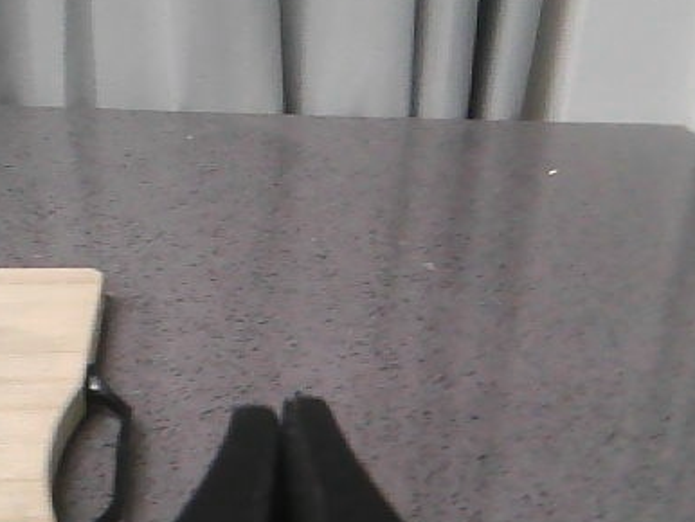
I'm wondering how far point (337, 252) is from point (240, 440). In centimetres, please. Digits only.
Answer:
42.3
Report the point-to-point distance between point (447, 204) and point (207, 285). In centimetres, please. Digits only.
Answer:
19.8
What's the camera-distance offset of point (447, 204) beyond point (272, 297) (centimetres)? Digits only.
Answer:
13.3
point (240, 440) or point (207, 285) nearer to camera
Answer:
point (240, 440)
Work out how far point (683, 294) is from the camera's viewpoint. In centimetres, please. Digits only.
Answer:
50.8
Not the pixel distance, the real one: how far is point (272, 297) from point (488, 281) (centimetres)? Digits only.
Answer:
12.5
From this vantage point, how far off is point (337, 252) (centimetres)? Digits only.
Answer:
52.3
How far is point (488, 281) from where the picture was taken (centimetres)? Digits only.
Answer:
50.4
